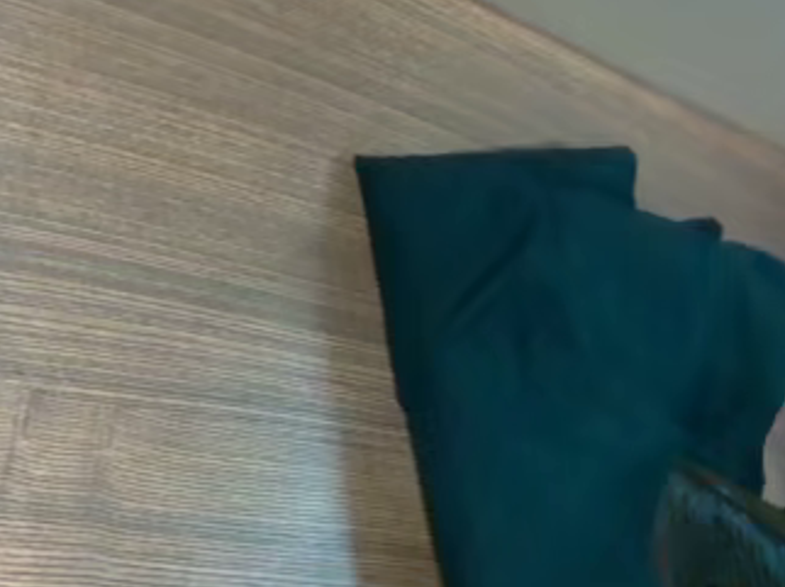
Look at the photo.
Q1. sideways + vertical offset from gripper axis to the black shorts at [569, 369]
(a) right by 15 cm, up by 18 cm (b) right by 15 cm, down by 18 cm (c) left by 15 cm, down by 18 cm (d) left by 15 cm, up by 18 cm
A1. b

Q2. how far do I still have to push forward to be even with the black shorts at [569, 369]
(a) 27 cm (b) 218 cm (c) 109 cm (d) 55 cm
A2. a

